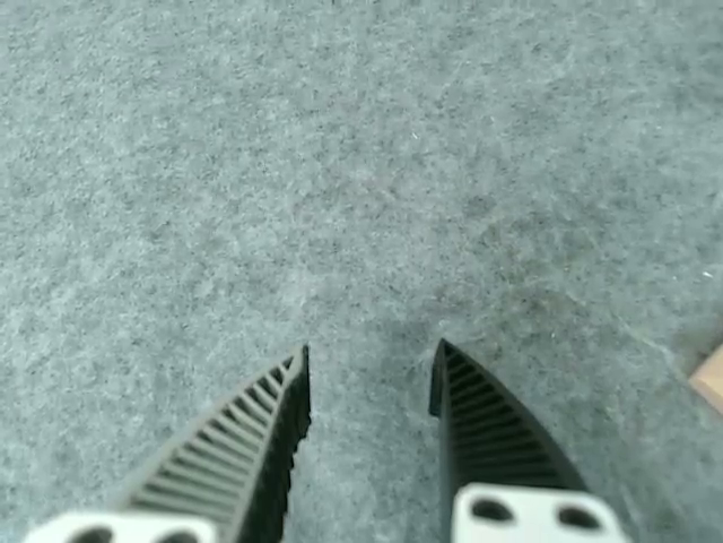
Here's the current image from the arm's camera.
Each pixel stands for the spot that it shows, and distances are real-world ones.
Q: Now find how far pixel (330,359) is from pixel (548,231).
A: I get 80 mm.
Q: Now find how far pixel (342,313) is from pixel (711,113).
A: I get 138 mm.
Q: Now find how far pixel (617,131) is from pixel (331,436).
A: I get 136 mm.
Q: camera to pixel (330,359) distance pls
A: Estimated at 161 mm.
